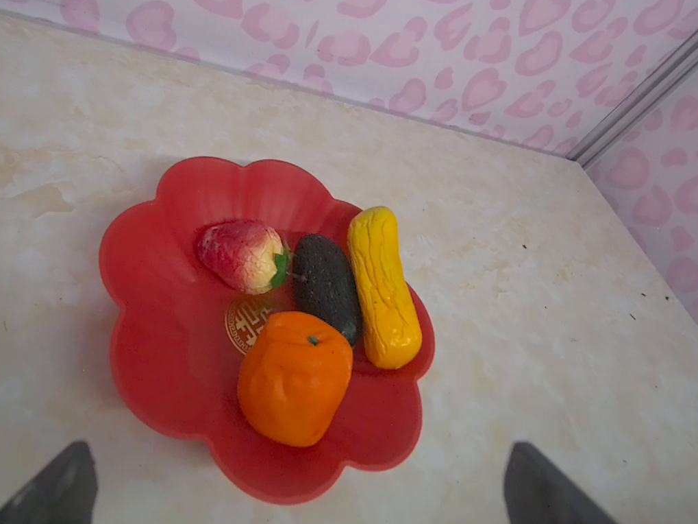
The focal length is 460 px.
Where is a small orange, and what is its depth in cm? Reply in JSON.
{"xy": [296, 364], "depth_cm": 27.8}
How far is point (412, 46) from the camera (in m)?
0.639
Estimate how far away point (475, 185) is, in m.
0.642
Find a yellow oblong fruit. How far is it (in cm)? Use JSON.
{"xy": [392, 332], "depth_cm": 33.9}
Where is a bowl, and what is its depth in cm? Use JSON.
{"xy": [187, 327], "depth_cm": 33.8}
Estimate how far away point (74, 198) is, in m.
0.371
